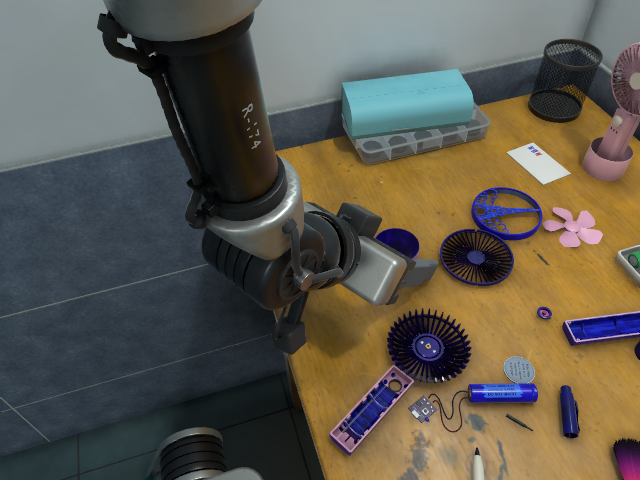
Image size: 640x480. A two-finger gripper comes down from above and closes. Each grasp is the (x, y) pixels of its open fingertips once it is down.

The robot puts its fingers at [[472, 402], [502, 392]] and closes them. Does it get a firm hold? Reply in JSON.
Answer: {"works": false, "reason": "too_narrow"}

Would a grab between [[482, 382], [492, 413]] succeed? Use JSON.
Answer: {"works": true}

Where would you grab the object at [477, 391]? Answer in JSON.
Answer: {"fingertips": [[489, 379], [497, 414]]}

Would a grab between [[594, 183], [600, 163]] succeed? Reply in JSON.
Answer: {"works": true}

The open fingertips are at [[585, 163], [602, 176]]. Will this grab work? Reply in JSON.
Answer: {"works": false, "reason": "too_narrow"}

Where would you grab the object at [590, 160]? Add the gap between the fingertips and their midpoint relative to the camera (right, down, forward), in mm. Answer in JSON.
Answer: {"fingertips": [[577, 155], [611, 185]], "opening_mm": 70, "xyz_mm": [386, -99, 743]}

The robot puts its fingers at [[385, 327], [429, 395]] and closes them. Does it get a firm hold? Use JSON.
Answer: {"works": true}

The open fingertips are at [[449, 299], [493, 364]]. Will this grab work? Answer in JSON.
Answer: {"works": false, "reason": "slips"}

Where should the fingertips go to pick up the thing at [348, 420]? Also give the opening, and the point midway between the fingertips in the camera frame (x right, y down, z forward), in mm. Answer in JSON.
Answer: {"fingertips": [[374, 339], [433, 399]], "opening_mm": 89, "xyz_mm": [88, 135, 556]}

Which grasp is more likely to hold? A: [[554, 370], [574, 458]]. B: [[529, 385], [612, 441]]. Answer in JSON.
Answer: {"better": "A", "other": "blocked"}

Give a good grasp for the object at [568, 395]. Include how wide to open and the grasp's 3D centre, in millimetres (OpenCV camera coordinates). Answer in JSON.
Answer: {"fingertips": [[547, 409], [589, 416]], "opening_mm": 39, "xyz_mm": [245, 170, 520]}

